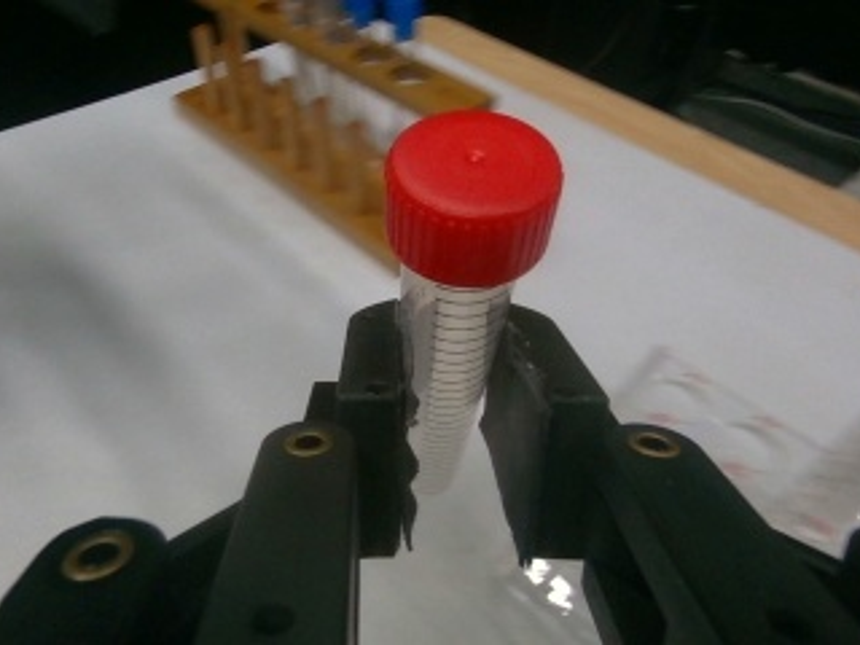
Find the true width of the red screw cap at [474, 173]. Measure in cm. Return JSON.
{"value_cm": 1.6}

